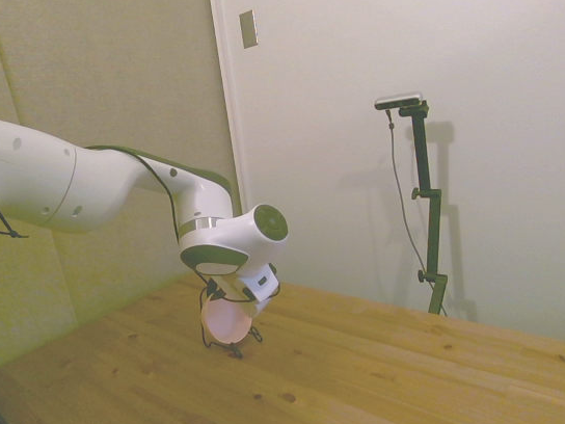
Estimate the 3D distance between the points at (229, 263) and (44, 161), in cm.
30.7
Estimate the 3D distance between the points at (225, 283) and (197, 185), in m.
0.237
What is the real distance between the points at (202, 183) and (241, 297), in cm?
26.0
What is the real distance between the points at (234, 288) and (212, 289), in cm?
9.3
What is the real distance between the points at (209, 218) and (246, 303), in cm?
23.9
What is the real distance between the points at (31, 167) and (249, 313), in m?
0.506
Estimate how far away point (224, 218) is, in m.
0.669
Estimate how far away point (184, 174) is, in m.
0.662
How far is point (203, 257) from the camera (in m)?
0.635
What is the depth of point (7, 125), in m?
0.434
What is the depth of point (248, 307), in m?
0.814
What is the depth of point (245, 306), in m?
0.820
